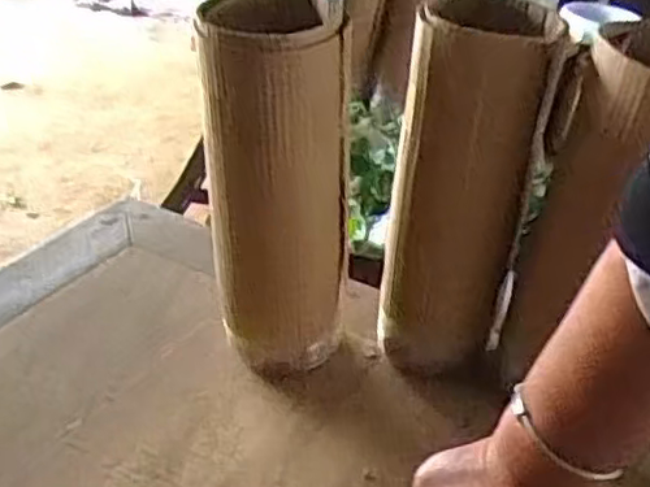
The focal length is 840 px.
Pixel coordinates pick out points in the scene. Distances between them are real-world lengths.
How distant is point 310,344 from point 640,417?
406mm

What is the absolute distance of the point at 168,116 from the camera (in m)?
2.528

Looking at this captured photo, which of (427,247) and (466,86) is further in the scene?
(427,247)

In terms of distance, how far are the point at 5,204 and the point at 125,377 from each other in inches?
53.17

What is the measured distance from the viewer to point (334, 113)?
67.0 centimetres

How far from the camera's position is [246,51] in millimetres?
595

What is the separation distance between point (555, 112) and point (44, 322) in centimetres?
51.0

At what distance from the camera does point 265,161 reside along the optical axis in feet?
2.226

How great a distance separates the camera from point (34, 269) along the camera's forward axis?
905 mm

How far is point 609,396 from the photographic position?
41.7 cm

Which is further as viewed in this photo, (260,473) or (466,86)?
(260,473)

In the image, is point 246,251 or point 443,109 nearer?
point 443,109

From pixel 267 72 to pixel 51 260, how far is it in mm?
429

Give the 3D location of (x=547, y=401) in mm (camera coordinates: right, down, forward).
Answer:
(115, 82, 429)

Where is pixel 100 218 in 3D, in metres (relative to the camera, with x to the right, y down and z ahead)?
(-0.264, -0.029, 0.993)

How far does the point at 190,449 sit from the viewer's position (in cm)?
71.1

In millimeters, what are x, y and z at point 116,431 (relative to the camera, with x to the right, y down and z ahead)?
(-180, 162, 719)

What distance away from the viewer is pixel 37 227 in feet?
6.519

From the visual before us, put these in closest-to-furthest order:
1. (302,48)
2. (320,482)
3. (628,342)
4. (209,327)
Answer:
(628,342) → (302,48) → (320,482) → (209,327)

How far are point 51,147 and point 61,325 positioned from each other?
1.556m

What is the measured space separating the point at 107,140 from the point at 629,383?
2.066 metres

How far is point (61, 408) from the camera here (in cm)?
72.6

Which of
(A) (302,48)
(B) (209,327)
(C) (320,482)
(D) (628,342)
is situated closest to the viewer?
(D) (628,342)
